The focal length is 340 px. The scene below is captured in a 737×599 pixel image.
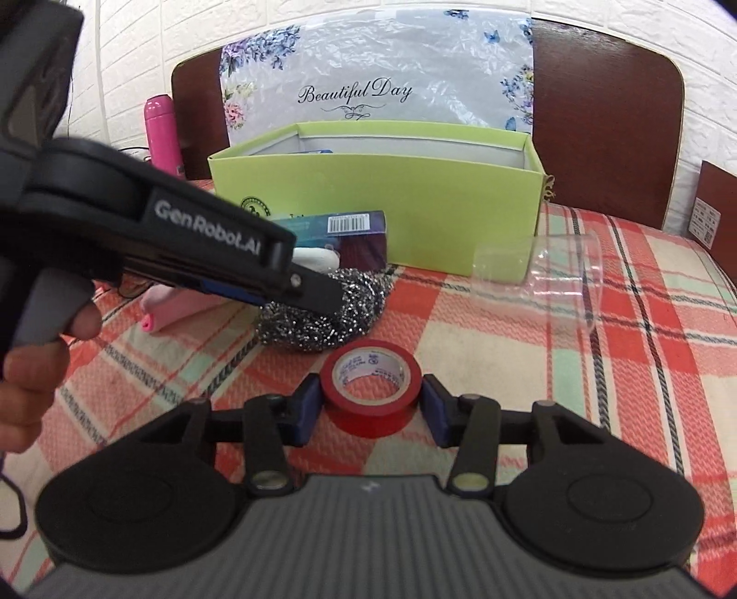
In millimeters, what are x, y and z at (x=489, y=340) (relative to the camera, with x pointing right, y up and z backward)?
(71, -24, -194)

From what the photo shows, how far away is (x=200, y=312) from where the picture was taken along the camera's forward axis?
22.5 cm

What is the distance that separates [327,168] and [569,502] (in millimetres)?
239

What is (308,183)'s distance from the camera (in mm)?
248

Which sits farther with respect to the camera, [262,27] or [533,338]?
[262,27]

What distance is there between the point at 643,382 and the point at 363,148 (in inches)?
13.96

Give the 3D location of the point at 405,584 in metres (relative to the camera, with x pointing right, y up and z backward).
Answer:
(0.005, -0.038, -0.034)

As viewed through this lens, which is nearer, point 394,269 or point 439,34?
point 394,269

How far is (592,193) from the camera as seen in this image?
35.3cm

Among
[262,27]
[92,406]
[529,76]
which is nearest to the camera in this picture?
[92,406]

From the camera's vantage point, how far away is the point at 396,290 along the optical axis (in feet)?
0.781

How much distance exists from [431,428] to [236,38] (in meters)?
0.633

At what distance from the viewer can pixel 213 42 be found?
0.440m

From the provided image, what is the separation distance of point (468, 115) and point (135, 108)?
75.5cm

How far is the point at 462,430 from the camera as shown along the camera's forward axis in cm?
9.6

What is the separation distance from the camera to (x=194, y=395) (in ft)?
0.535

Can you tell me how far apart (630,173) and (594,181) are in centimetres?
5.4

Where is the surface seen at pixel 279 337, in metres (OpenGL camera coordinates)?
(-0.049, -0.020, -0.181)

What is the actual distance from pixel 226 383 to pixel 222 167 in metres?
0.194

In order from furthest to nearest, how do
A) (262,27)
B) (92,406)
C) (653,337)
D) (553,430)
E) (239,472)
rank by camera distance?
(262,27)
(653,337)
(92,406)
(239,472)
(553,430)

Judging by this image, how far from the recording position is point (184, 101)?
1.682 ft

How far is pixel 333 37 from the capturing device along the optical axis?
1.197ft

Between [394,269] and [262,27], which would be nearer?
[394,269]
